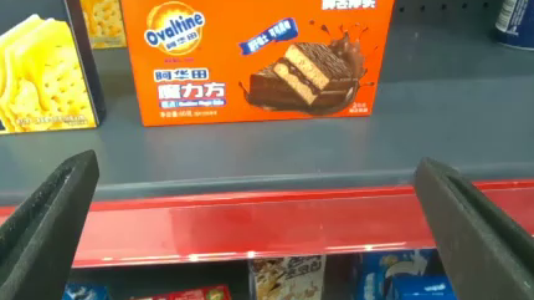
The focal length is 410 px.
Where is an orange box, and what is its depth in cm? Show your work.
Position in the image: (257, 39)
Opposite edges: (129, 50), (385, 38)
Size in the image = sqrt((385 - 129)^2 + (50 - 38)^2) = 256 px
Physical size: about 16.5 cm
Depth = focal length * physical size / size in the image = 410 * 16.5 / 256 = 26.4 cm
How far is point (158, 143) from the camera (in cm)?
27.4
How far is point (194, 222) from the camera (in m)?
0.234
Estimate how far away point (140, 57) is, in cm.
26.2
